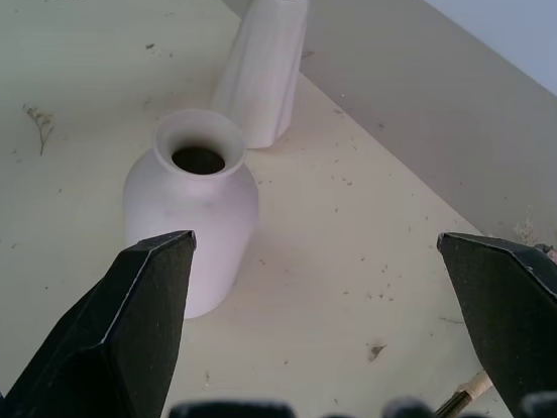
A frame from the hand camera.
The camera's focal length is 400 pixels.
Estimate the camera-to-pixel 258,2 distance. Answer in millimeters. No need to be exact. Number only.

296

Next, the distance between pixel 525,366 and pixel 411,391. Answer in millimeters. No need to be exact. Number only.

256

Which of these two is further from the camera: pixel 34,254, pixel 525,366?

pixel 34,254

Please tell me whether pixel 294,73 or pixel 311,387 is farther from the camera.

pixel 294,73

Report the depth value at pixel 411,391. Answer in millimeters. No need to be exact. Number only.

296

